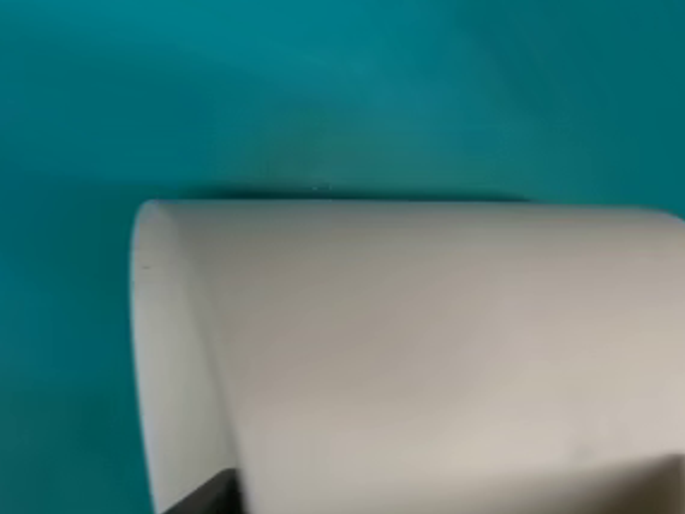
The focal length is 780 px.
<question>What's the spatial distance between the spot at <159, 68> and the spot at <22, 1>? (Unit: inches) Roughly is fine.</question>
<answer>About 1 inch apart.</answer>
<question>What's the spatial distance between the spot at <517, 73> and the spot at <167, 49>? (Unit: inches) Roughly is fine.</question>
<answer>About 3 inches apart.</answer>
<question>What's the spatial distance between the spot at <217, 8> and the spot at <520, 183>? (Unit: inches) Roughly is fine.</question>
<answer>About 3 inches apart.</answer>
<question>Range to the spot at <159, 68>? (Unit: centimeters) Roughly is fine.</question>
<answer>It's roughly 14 centimeters from the lens.</answer>
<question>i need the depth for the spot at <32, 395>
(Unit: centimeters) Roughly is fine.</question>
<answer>Estimated at 14 centimeters.</answer>
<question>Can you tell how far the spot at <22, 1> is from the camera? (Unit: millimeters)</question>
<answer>About 136 millimeters from the camera.</answer>
